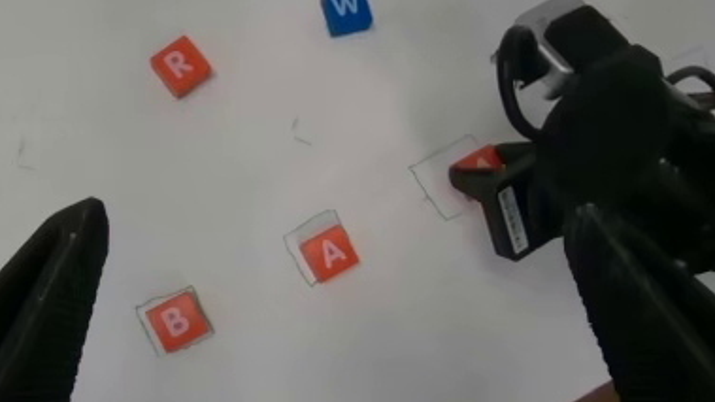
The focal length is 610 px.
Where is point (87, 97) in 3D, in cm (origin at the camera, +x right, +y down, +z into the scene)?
(-18.3, -7.1, 40.0)

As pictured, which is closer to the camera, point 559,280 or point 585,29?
point 585,29

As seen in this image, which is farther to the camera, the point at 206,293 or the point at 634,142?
the point at 206,293

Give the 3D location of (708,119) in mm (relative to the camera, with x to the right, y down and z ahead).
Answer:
(135, -31, 256)

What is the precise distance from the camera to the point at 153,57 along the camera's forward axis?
0.40m

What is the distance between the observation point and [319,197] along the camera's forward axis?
0.43 meters

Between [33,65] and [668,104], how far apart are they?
37.0cm

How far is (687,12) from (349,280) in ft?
1.22

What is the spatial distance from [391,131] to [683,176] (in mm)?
233

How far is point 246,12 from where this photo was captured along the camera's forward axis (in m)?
0.44

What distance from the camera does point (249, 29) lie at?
0.44 metres

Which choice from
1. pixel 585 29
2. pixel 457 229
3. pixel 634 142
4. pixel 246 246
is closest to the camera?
pixel 634 142

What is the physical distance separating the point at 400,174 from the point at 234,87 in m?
0.13

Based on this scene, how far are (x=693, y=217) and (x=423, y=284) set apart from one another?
21.0cm

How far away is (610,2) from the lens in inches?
21.01

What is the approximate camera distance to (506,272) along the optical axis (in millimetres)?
460

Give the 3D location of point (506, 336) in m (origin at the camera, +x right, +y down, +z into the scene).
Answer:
(0.107, 0.099, 0.450)

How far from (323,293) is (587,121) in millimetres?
217

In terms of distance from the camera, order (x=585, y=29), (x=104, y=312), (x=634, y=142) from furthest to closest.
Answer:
(x=104, y=312)
(x=585, y=29)
(x=634, y=142)

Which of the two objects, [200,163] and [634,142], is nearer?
[634,142]

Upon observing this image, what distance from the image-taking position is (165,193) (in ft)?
1.32

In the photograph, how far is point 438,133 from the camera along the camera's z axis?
1.532 feet

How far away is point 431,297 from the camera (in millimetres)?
440
